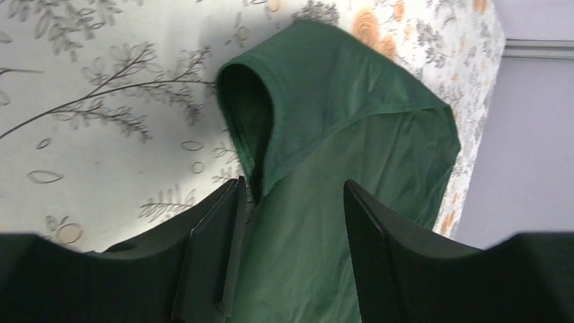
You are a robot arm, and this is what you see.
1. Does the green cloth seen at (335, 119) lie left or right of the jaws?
right
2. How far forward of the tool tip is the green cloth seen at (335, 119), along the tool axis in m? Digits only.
0.062
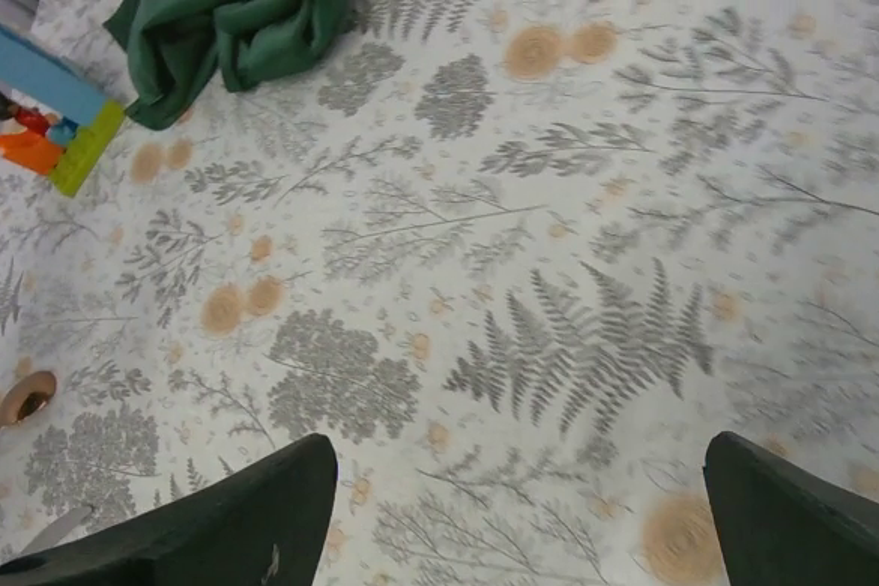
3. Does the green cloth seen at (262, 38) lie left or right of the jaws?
left
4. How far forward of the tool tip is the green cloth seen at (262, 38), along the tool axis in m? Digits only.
0.389
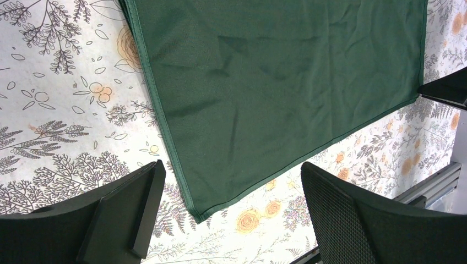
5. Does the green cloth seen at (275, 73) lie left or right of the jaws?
right
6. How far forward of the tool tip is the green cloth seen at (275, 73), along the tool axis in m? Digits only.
0.149
